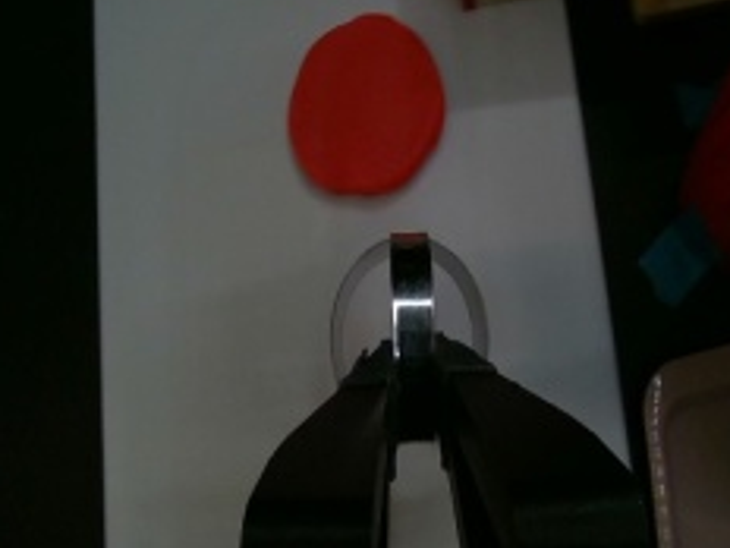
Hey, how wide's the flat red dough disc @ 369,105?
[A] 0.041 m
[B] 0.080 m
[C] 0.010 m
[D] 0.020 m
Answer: [B] 0.080 m
